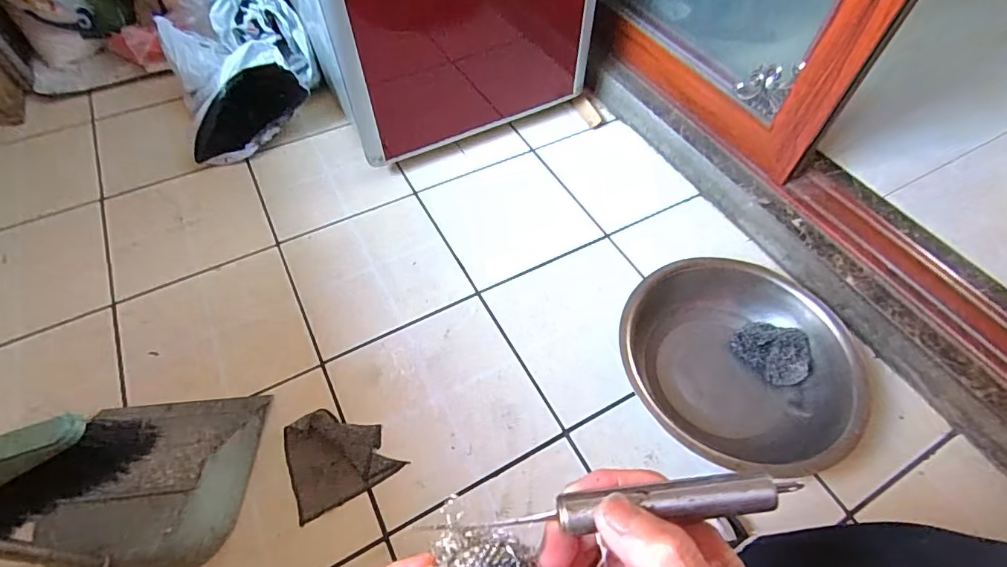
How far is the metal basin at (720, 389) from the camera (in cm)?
79.3
